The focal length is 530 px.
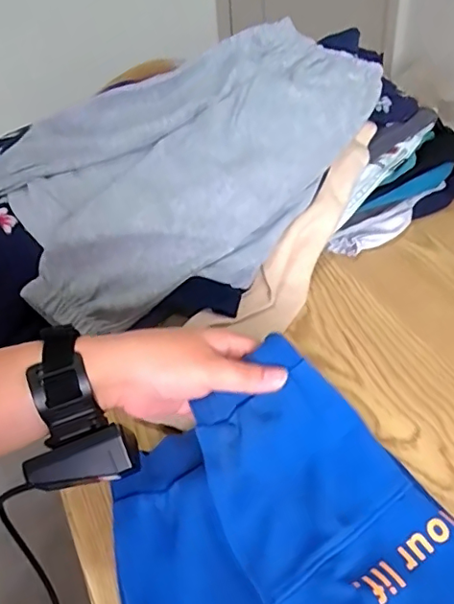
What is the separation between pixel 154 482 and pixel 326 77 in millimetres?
535

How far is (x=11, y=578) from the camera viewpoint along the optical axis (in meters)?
1.083

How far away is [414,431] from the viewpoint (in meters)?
0.447

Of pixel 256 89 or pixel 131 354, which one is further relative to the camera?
pixel 256 89

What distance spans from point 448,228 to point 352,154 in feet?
0.512

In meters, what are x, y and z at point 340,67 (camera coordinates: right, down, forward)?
(0.144, -0.298, 0.693)

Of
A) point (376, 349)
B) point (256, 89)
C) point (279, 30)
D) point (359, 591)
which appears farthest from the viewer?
point (279, 30)

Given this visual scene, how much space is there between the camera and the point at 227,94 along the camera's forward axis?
64.6cm

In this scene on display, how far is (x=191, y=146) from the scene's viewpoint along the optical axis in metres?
0.610

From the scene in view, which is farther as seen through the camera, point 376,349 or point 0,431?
point 376,349

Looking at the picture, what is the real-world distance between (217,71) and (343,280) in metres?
0.360

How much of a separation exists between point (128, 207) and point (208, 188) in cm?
8.8

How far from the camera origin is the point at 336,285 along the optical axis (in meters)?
0.606

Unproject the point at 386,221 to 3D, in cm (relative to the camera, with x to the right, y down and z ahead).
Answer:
(19.5, -9.8, 66.5)

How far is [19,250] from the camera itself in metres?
0.593

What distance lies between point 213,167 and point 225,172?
0.54 inches

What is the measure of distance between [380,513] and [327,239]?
33.6 centimetres

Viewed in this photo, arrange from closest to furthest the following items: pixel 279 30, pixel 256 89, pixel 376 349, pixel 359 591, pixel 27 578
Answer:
pixel 359 591, pixel 376 349, pixel 256 89, pixel 279 30, pixel 27 578

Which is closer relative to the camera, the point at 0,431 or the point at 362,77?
the point at 0,431

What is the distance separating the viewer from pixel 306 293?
0.590 metres

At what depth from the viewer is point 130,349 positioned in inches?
13.60

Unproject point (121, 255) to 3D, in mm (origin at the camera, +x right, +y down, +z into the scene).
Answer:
(-109, -48, 551)

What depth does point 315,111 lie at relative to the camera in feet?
2.065
